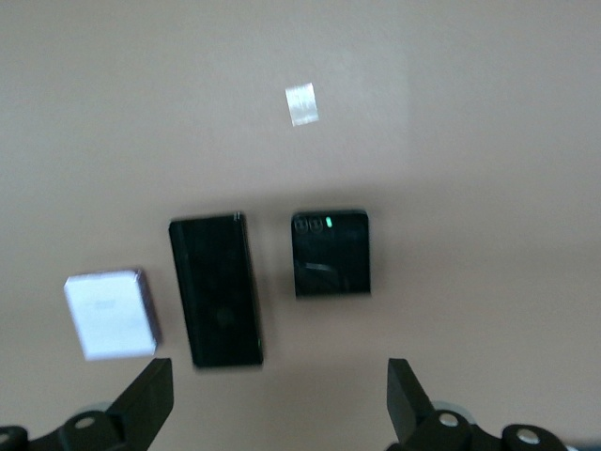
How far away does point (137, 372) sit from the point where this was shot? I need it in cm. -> Estimated at 38.8 cm.
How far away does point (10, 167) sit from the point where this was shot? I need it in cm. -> Estimated at 33.9 cm.
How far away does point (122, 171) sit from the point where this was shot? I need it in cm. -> Estimated at 33.7 cm.
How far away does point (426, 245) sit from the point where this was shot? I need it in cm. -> Estimated at 34.5 cm.
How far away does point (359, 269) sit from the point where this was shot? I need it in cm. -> Estimated at 33.3 cm.
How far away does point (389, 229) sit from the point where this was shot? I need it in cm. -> Estimated at 34.3 cm.
